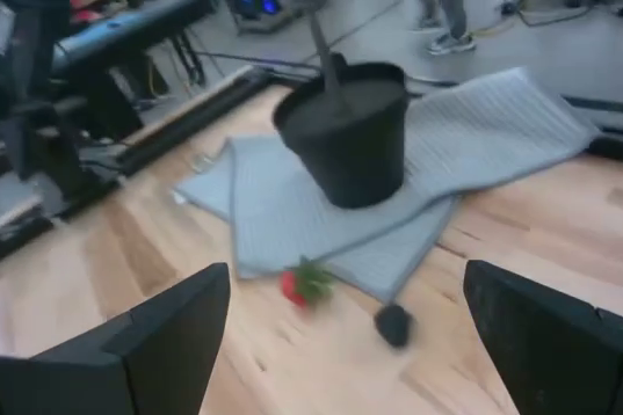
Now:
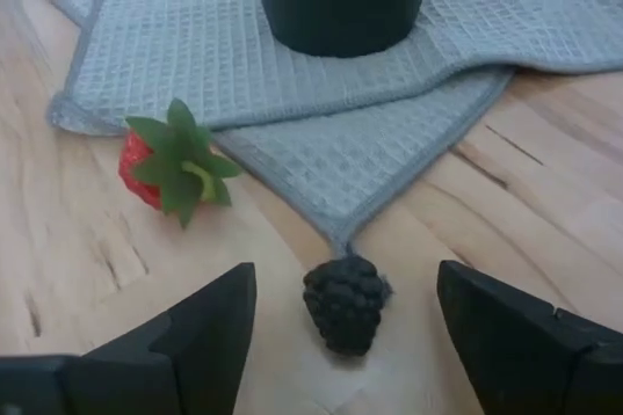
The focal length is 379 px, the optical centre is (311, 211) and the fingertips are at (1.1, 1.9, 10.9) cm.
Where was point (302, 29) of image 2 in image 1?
[345, 196]
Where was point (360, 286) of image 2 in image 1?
[397, 316]
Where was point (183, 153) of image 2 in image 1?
[308, 277]
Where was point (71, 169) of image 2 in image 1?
[251, 297]
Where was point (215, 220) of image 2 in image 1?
[327, 306]
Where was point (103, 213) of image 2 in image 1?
[274, 315]
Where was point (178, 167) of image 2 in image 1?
[306, 284]
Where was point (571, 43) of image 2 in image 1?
[491, 168]
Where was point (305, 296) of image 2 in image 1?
[374, 326]
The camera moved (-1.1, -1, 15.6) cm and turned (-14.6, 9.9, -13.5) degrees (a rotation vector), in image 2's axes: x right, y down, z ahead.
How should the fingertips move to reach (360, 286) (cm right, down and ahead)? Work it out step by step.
In image 1: (397, 316)
Lens distortion: small
Corrected for the turn = (397, 316) rotated by (14.6, -9.9, 13.5) degrees = (314, 225)
Disparity in y = 225 - 286 = -61 px
Pixels from centre = 225 - 211 = 14 px
Depth = (focal length * move down - pixels from centre * move ahead) / disparity = (379 * (-1) - 14 * 15.6) / (-61) = (-379 - 218.4) / (-61) = -597.4 / (-61) = 9.8 cm
Right of the camera = (x - centre x) * depth / focal length = (360 - 311) * 9.8 / 379 = 1.3 cm
Down from the camera = (y - centre y) * depth / focal length = (286 - 211) * 9.8 / 379 = 1.9 cm
Offset = (right, down, depth) - fingertips = (1.3, 1.9, 9.8) - (1.1, 1.9, 10.9) = (0.2, 0.0, -1.1) cm
If I closed now, would that point be between the fingertips? yes
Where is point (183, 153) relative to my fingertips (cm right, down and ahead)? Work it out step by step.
In image 1: (308, 277)
Lens distortion: small
Corrected for the turn = (308, 277) rotated by (14.6, -9.9, 13.5) degrees = (238, 170)
Disparity in x = 238 - 183 = 55 px
Pixels from centre = 238 - 311 = -73 px
Depth = (focal length * move right - pixels from centre * move ahead) / disparity = (379 * (-1.1) - (-73) * 15.6) / 55 = (-416.9 - (-1138.8)) / 55 = 721.9 / 55 = 13.1 cm
Right of the camera = (x - centre x) * depth / focal length = (183 - 311) * 13.1 / 379 = -4.4 cm
Down from the camera = (y - centre y) * depth / focal length = (153 - 211) * 13.1 / 379 = -2.0 cm
Offset = (right, down, depth) - fingertips = (-4.4, -2.0, 13.1) - (1.1, 1.9, 10.9) = (-5.5, -3.9, 2.2) cm
If I closed now, would that point be between the fingertips? no
